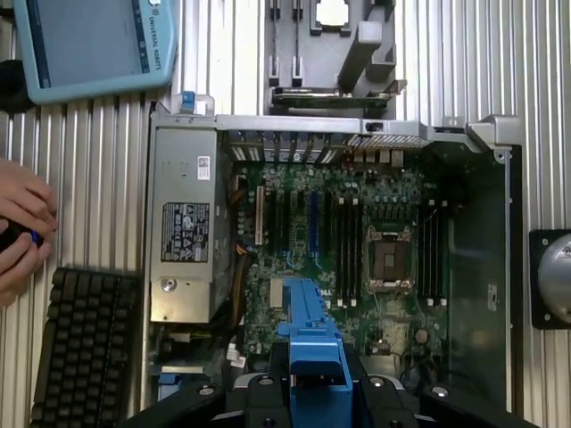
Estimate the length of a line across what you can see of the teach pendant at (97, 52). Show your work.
Actual span ≈ 22.7 cm
Edges: (21, 52), (174, 52)
Span in pixels = 174 - 21 = 153 px
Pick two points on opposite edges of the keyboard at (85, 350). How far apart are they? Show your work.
Actual span ≈ 12.5 cm
Edges: (41, 344), (131, 357)
Span in pixels = √((131 - 41)² + (357 - 344)²) = 91 px
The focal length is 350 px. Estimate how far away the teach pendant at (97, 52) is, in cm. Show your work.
Depth = focal length · actual span / span in pixels = 350 · 22.7 / 153 = 51.9 cm
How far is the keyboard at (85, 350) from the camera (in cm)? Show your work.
Depth = focal length · actual span / span in pixels = 350 · 12.5 / 91 = 48.1 cm
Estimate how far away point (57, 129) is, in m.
0.545
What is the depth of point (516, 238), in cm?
38.5
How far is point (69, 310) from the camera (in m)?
0.500
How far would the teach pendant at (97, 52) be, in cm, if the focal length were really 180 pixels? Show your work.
Depth = focal length · actual span / span in pixels = 180 · 22.7 / 153 = 26.7 cm
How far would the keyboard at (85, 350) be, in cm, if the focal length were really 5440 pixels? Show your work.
Depth = focal length · actual span / span in pixels = 5440 · 12.5 / 91 = 747.3 cm
